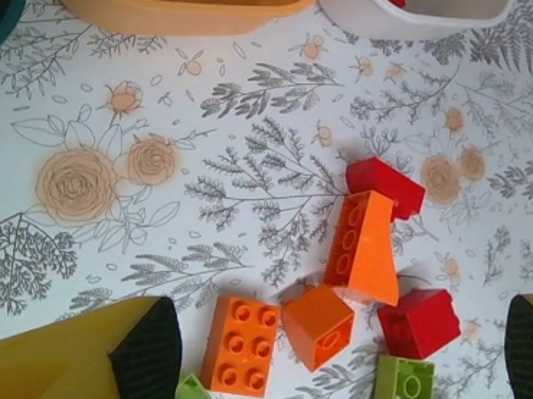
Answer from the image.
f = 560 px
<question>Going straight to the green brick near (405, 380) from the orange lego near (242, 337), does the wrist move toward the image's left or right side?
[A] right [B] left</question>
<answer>A</answer>
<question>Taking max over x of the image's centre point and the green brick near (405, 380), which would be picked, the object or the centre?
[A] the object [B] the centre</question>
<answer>A</answer>
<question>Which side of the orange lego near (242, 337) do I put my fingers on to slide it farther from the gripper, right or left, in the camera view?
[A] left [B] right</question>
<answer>B</answer>
